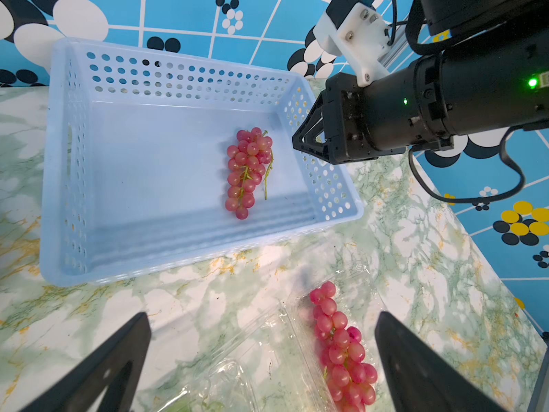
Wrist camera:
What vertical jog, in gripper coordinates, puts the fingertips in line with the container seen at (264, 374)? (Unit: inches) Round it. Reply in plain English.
The up/down offset of the container seen at (264, 374) from the tool axis, in the tool frame, is 8 in down.
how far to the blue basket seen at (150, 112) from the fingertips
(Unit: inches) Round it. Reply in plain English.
Right now, the blue basket seen at (150, 112) is 14 in from the gripper tips.
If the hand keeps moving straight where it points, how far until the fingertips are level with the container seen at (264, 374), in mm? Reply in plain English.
The approach depth from the fingertips to the container seen at (264, 374) is about 86 mm.
